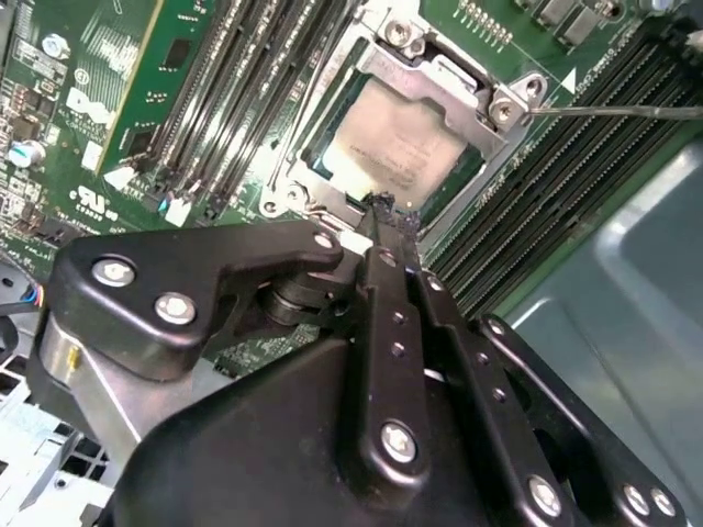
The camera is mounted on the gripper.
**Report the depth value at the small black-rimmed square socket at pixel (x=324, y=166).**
16.5 cm

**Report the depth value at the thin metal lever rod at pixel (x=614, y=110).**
11.9 cm

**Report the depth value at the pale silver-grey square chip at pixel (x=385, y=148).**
16.0 cm

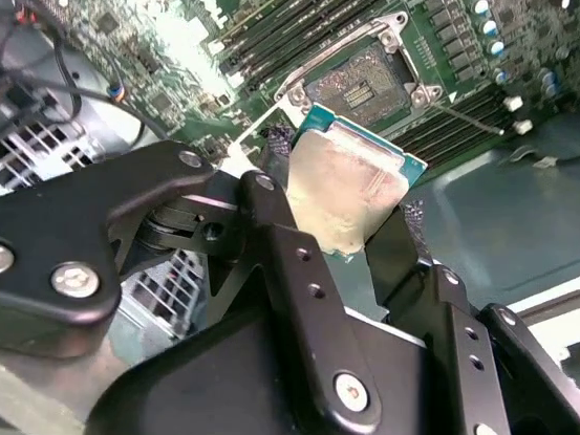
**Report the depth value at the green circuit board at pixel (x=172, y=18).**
27.2 cm

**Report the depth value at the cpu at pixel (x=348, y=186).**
14.3 cm

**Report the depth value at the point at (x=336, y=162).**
13.8 cm

